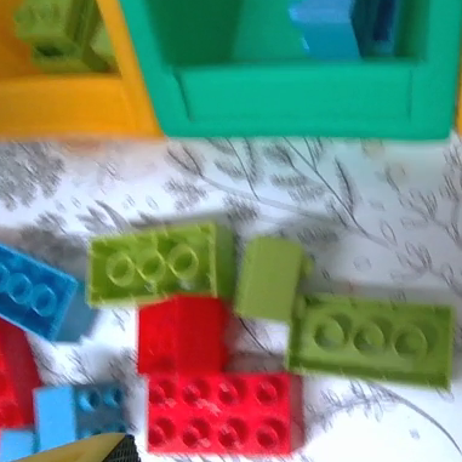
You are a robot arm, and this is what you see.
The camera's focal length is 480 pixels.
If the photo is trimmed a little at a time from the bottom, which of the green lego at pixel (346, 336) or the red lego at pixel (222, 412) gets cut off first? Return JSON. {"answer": "the red lego"}
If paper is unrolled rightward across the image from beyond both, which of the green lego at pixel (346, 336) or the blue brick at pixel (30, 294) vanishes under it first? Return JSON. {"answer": "the blue brick"}
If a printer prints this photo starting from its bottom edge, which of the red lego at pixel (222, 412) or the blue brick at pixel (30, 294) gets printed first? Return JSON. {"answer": "the red lego"}
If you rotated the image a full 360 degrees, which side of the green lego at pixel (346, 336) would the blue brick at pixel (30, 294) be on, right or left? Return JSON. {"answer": "left"}
